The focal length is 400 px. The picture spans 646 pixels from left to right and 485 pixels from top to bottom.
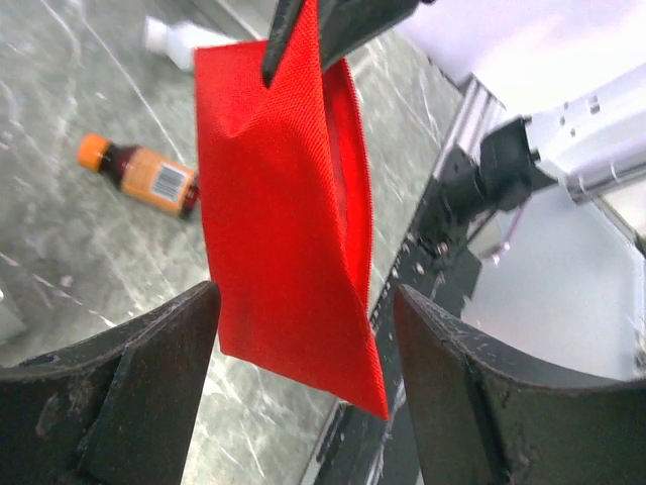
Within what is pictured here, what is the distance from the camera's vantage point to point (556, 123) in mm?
404

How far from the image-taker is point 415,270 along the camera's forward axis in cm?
48.7

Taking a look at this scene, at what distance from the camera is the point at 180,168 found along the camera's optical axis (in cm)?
33.7

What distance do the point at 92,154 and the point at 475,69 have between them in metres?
0.641

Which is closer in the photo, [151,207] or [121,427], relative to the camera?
[121,427]

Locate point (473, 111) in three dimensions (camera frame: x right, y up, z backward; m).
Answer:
(0.259, 0.228, -0.672)

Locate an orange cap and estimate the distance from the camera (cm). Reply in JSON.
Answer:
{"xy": [93, 152], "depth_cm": 31.8}

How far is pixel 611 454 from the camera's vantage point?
37mm

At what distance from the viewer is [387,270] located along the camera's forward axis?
18.42 inches

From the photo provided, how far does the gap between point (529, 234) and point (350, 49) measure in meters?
0.569

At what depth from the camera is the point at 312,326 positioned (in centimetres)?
18.7

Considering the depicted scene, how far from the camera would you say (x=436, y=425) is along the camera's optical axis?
0.259 feet

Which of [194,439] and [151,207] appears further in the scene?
[151,207]

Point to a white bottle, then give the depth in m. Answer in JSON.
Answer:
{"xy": [172, 42], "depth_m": 0.386}

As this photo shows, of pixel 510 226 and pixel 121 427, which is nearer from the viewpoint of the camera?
pixel 121 427

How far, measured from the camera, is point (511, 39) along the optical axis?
2.079 ft

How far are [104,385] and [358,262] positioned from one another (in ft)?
0.469

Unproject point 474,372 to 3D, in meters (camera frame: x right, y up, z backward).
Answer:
(0.028, -0.023, -0.072)

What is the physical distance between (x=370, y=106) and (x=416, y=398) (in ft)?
1.665
